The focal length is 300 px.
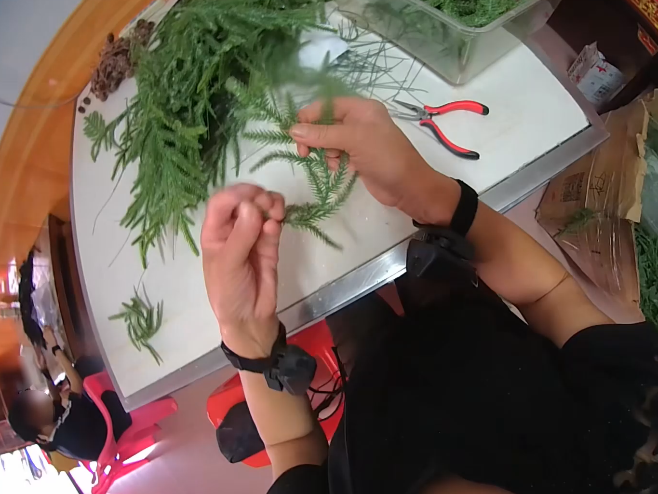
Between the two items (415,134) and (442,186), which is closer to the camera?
(442,186)

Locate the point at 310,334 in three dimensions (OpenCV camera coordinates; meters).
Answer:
(-0.066, 0.304, 1.001)

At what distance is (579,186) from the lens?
67.9 cm

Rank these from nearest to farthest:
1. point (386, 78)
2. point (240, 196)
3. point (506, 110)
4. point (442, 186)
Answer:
point (240, 196) → point (442, 186) → point (506, 110) → point (386, 78)

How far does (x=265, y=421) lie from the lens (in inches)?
11.84

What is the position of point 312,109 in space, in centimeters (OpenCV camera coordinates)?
(-1.6, -11.5, 23.0)

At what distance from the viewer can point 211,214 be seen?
213 millimetres

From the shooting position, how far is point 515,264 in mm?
248

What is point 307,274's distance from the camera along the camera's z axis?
370mm

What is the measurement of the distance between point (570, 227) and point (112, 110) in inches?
57.42

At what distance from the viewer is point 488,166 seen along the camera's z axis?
1.039ft

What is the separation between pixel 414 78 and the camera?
354mm

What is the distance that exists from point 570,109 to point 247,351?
51.4 centimetres

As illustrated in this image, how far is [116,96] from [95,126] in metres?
0.103

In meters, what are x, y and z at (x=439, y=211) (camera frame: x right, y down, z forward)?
(0.091, -0.030, 0.229)

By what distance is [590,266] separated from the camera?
0.640 metres

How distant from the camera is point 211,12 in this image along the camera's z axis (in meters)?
0.310

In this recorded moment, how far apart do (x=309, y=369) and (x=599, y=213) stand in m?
0.876

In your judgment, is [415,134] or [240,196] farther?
[415,134]

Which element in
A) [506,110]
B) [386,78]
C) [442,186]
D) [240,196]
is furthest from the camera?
[386,78]

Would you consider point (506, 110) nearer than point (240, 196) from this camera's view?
No

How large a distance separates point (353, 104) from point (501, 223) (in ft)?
0.562

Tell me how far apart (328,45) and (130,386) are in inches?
27.77
